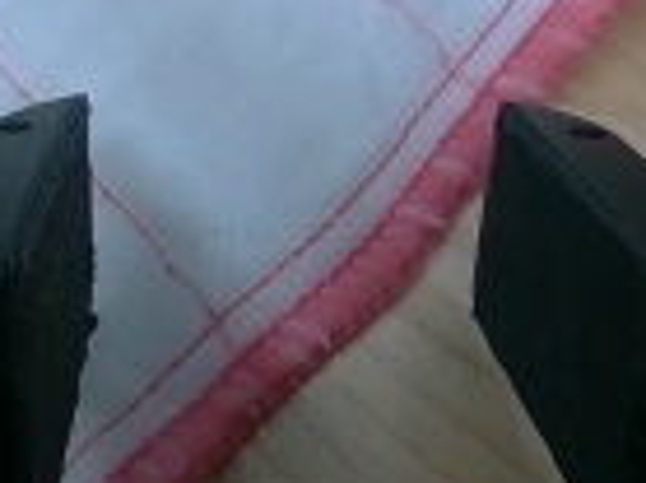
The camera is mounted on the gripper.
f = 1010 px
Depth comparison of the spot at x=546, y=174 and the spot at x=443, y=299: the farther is the spot at x=443, y=299.
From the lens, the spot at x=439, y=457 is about 11.4 centimeters away.
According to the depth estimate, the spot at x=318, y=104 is 13.0 centimeters from the camera.
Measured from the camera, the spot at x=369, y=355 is 11.8 centimeters away.
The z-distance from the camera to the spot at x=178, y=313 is 11.7 centimeters.
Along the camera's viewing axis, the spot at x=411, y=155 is 12.8 centimeters out.
